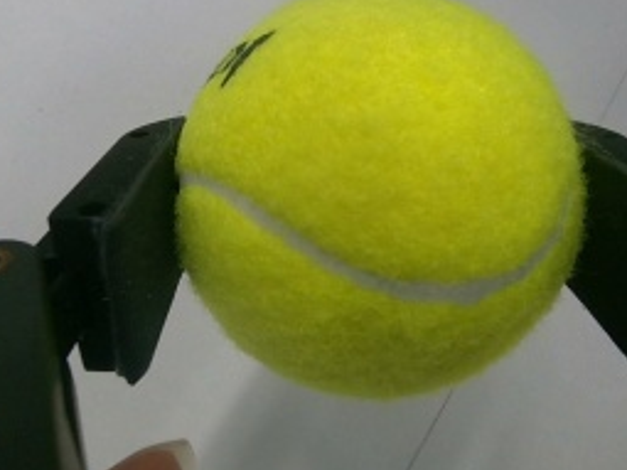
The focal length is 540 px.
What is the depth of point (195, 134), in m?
0.089
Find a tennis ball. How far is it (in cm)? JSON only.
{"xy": [379, 203], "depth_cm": 7.3}
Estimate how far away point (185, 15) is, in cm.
24.0
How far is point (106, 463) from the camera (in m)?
0.162
